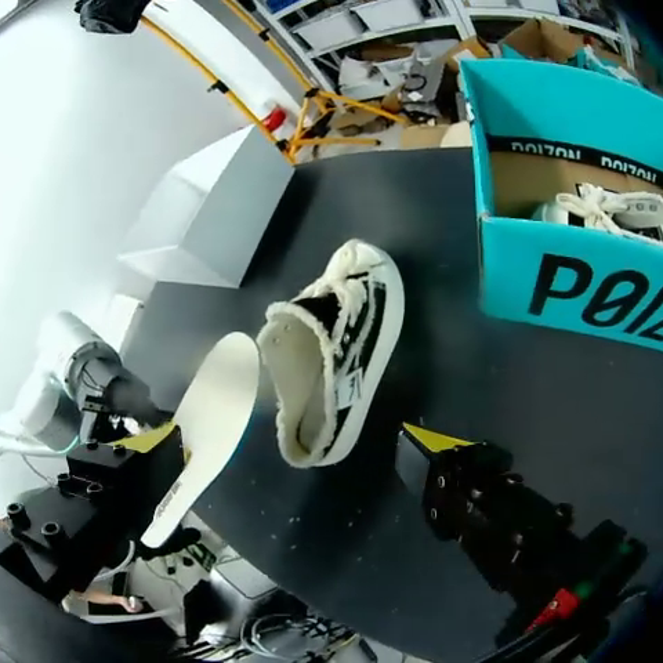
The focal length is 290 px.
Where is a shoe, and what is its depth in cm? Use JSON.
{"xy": [341, 352], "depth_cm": 24.9}
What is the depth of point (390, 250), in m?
0.36
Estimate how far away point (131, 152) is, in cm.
123.1
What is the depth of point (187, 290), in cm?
62.0
